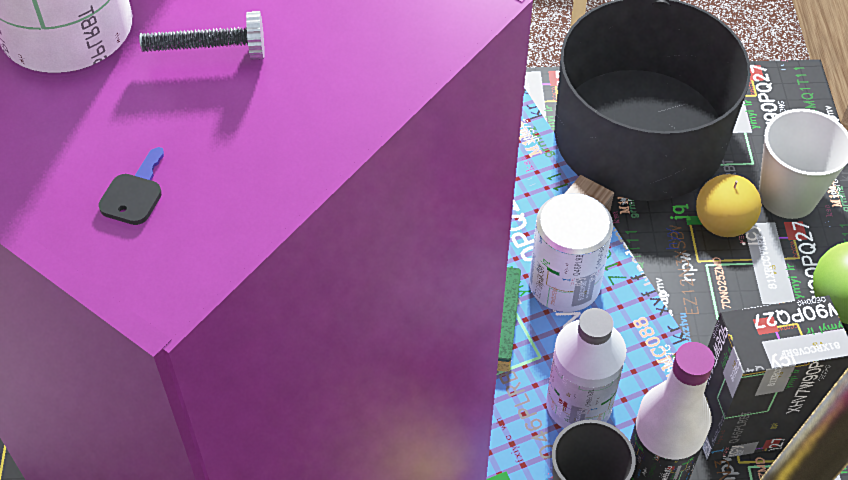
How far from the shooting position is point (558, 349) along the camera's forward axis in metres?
1.121

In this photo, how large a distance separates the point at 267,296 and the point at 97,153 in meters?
0.110

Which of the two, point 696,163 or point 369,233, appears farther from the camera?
point 696,163

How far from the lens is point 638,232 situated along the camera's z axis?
132.8 cm

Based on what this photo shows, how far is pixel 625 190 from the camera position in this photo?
134.4 centimetres

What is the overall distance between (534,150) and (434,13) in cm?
74.5

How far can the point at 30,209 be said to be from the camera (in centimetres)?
58.3

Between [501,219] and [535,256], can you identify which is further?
[535,256]

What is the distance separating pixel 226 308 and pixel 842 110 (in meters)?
2.247

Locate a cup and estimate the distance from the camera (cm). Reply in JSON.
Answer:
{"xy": [801, 151], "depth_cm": 134.5}

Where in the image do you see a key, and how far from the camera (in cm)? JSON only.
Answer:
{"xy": [133, 193], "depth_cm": 58.4}

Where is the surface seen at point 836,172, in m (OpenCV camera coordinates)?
(0.419, -0.069, 1.265)

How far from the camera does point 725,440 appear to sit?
114.0cm

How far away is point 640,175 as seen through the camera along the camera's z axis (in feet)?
4.323

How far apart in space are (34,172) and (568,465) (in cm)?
66.2

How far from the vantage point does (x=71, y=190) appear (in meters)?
0.589

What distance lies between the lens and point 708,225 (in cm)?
130.0

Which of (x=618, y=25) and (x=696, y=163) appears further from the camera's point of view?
(x=618, y=25)

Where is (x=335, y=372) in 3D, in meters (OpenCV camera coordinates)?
(-0.050, 0.075, 0.707)
